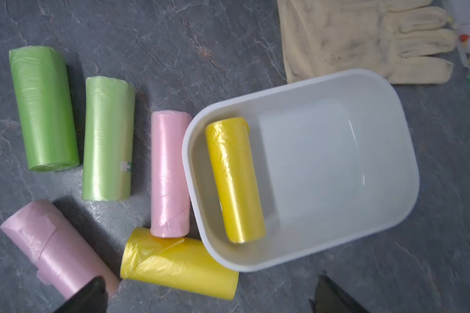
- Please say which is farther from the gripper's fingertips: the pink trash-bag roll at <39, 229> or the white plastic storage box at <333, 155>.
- The white plastic storage box
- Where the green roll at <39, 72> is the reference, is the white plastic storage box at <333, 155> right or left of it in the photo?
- Right
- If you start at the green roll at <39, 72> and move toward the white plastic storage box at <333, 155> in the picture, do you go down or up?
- Down
